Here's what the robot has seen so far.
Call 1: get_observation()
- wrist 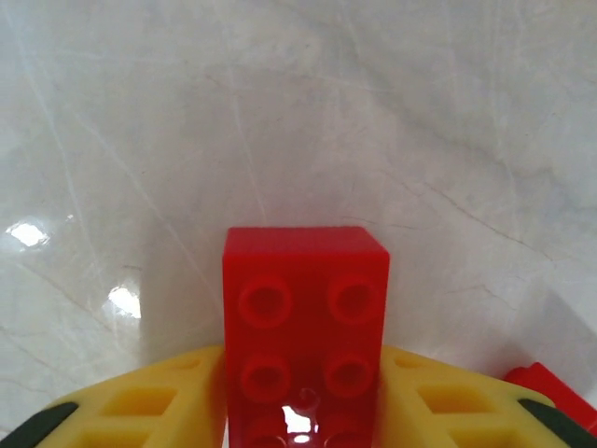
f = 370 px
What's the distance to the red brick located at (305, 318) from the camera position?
72 millimeters, roughly.
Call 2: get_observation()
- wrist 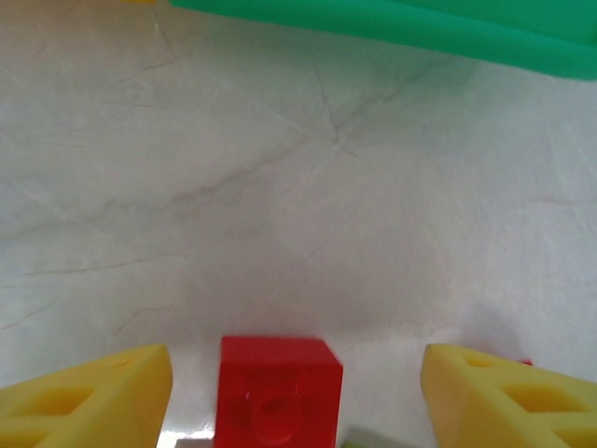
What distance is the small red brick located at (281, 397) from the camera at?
Estimated at 94 millimeters.
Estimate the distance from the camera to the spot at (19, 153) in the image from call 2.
Its depth is about 100 millimeters.
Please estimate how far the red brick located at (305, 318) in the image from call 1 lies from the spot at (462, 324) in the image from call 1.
The distance is about 50 millimeters.
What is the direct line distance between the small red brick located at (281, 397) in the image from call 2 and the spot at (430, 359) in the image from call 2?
About 39 millimeters apart.
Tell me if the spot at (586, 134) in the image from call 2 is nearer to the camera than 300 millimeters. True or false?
True.
